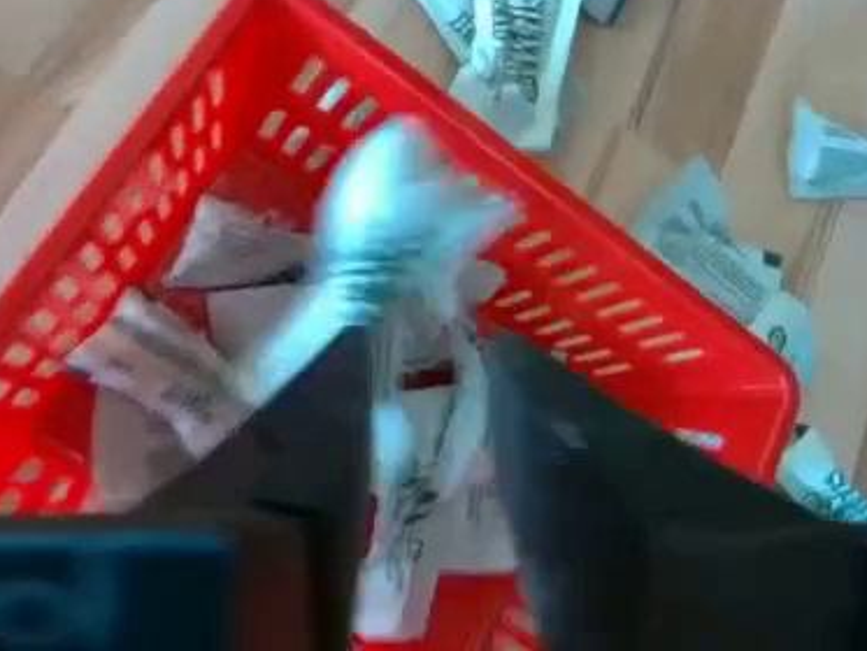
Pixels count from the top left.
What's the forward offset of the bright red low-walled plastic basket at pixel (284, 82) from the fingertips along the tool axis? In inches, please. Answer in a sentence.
Measured along the approach axis, the fingertips are short of the bright red low-walled plastic basket at pixel (284, 82) by 2.8 in.
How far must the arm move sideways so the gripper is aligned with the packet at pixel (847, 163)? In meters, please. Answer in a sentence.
For the fingers to line up with the packet at pixel (847, 163), the hand should shift 0.158 m right.
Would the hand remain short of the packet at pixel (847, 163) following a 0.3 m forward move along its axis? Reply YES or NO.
NO
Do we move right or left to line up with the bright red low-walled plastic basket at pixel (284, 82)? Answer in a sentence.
To grasp the bright red low-walled plastic basket at pixel (284, 82), the jaws have to slide left.
